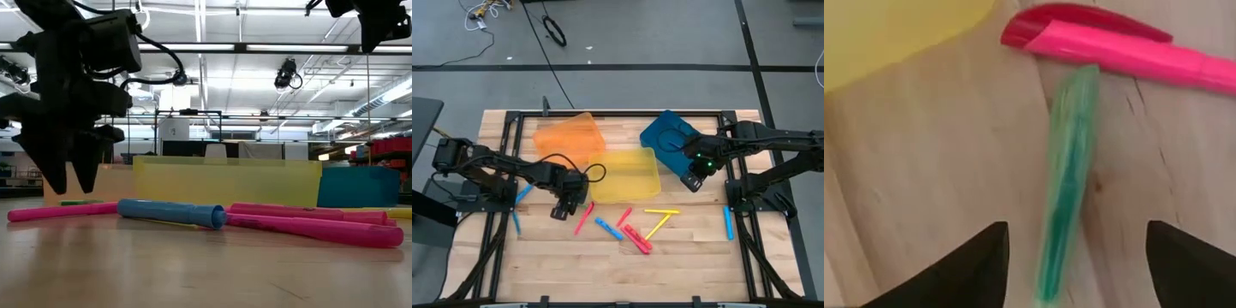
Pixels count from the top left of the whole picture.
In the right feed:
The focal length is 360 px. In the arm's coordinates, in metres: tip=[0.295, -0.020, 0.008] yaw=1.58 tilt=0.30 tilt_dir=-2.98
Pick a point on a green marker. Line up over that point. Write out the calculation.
Green marker: pixel (1065, 185)
Where the gripper would land: (1079, 229)
Error right in the picture ~ -0.005 m
Error up in the picture ~ 0.016 m
Picture right, in the arm's axes = (cos(yaw), sin(yaw)) = (cos(1.58), sin(1.58)) = (-0.009, 1.000)
Picture up, in the arm's axes = (-sin(yaw), cos(yaw)) = (-1.000, -0.009)
Move = error right * picture right + error up * picture up = -0.005 * (-0.009, 1.000) + 0.016 * (-1.000, -0.009) = (-0.016, -0.005) m
Target = tip + move = (0.295, -0.020) + (-0.016, -0.005) = (0.279, -0.025) m
Length of the move = sqrt((-0.016)**2 + (-0.005)**2) = 0.017 m
Lined up before moving (within 0.02 m)? 0.017 < 0.02, so yes
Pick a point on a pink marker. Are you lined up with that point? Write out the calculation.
Pink marker: pixel (1201, 68)
Where the gripper would land: (1079, 229)
Error right in the picture ~ 0.039 m
Error up in the picture ~ 0.053 m
Picture right, in the arm's axes = (cos(yaw), sin(yaw)) = (cos(1.58), sin(1.58)) = (-0.009, 1.000)
Picture up, in the arm's axes = (-sin(yaw), cos(yaw)) = (-1.000, -0.009)
Move = error right * picture right + error up * picture up = 0.039 * (-0.009, 1.000) + 0.053 * (-1.000, -0.009) = (-0.053, 0.039) m
Target = tip + move = (0.295, -0.020) + (-0.053, 0.039) = (0.242, 0.019) m
Length of the move = sqrt((-0.053)**2 + 0.039**2) = 0.066 m
Lined up (within 0.02 m)? 0.066 >= 0.02, so no
